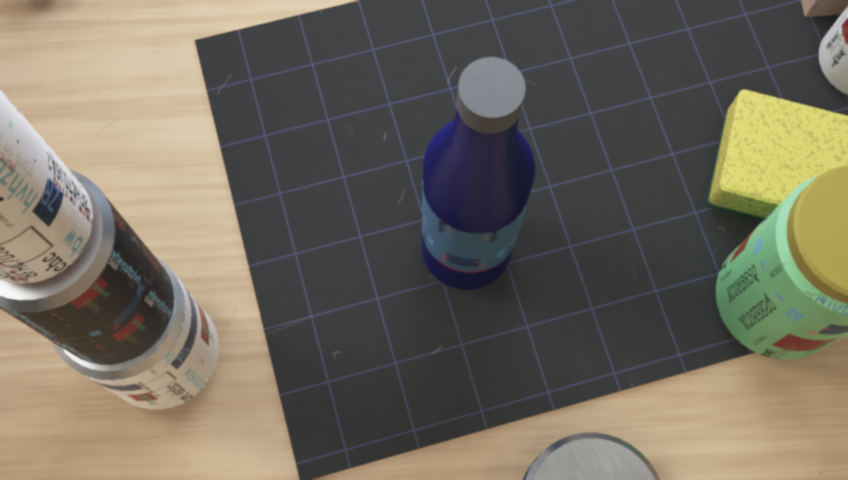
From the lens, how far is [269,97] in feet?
2.309

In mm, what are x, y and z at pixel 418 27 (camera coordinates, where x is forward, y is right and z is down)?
(722, -4, -152)

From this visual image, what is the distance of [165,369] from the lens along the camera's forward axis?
0.557 m

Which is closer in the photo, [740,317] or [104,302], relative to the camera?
[104,302]

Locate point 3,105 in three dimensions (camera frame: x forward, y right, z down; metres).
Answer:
(0.336, -0.140, -0.045)

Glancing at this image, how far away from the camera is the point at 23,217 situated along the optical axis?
0.368m

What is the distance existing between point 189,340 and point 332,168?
6.86 inches

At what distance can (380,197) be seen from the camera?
0.681 m

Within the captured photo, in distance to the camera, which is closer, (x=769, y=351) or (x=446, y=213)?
(x=446, y=213)

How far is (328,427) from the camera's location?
63.3 centimetres

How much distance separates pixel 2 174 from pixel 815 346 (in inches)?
18.44

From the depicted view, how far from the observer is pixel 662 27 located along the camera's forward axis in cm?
72.4

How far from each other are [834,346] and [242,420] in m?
0.382

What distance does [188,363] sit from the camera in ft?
1.913

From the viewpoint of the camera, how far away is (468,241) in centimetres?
56.6

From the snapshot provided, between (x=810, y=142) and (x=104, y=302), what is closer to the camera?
(x=104, y=302)

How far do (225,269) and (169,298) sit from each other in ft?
0.447
